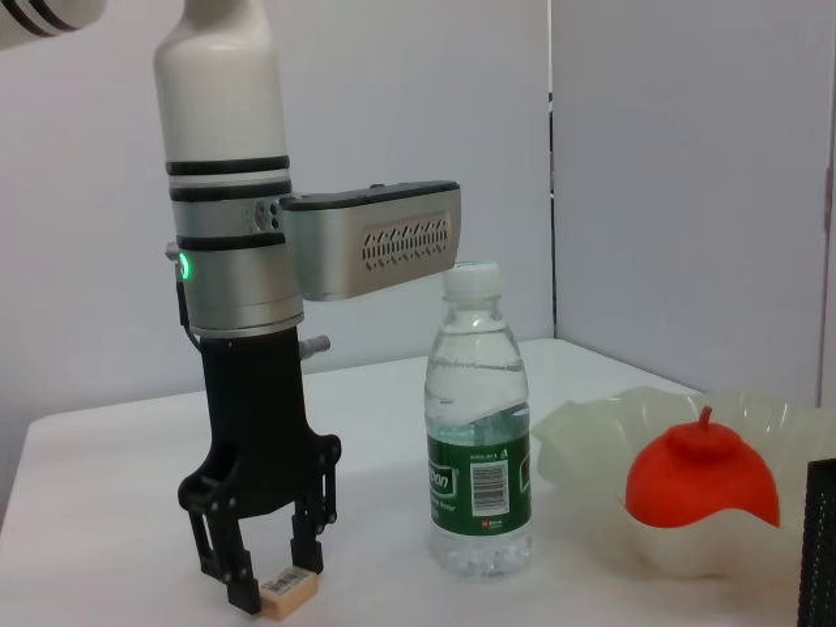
What would the upright bottle at 480,433 measure tip to tip (cm)? Format: JSON
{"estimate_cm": 18.0}
I'm wondering whether the upright bottle at 480,433 is less wide than 10 centimeters. Format: JSON
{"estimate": true}
depth from camera for the eraser at 289,592
I need it in cm. Format: JSON
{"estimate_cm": 43.0}
